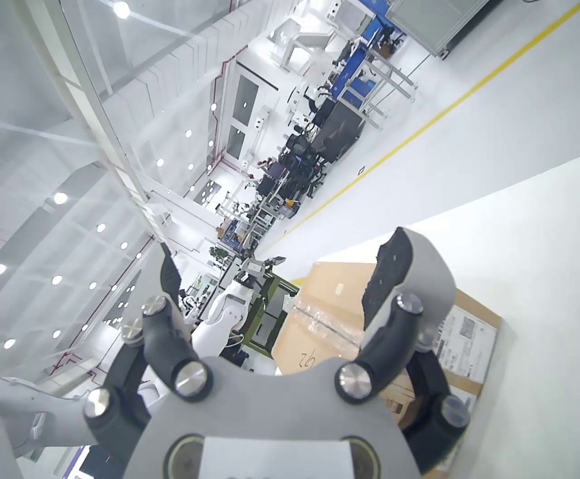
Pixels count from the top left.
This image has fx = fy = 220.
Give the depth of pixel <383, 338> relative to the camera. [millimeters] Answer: Approximately 63mm.
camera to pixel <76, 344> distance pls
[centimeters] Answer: I'd say 531.0cm.
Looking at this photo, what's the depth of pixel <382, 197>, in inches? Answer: About 86.1in.
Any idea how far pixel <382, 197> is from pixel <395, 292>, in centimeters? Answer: Roughly 235.3cm in a straight line.
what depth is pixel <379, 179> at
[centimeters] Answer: Depth: 246.5cm.
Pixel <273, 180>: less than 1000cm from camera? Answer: Yes.
